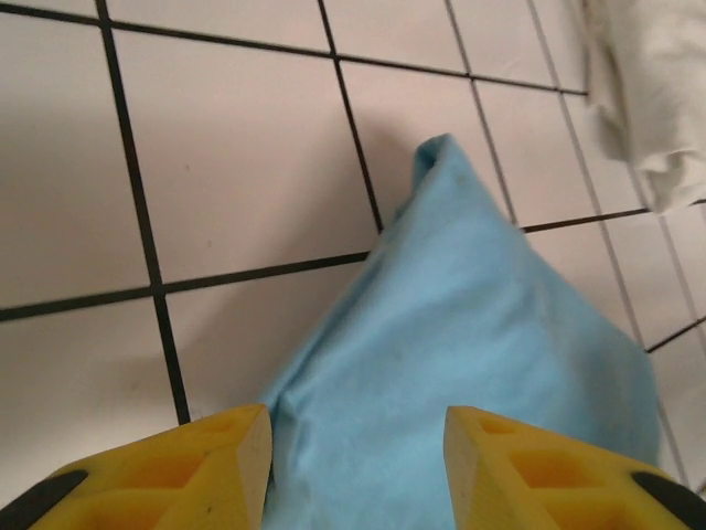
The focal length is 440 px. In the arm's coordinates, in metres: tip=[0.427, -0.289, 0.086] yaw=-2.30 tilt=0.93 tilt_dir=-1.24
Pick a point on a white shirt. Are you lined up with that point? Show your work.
White shirt: at (651, 99)
Spot straight below the gripper: (275, 422)
Gap right in the image ≈ 0.263 m
Gap up in the image ≈ 0.212 m
Image right, in the arm's axes = (cos(yaw), sin(yaw)) = (cos(-2.30), sin(-2.30)) = (-0.666, -0.746)
Image up, in the arm's axes = (-sin(yaw), cos(yaw)) = (0.746, -0.666)
Move = gap right × image right + gap up × image up = 0.263 × (-0.666, -0.746) + 0.212 × (0.746, -0.666) = (-0.017, -0.337) m
New position = tip + move = (0.427, -0.289) + (-0.017, -0.337) = (0.410, -0.626) m
Length of the move = √((-0.017)² + (-0.337)²) = 0.337 m
Lined up (within 0.02 m)? 0.337 ≥ 0.02, so no
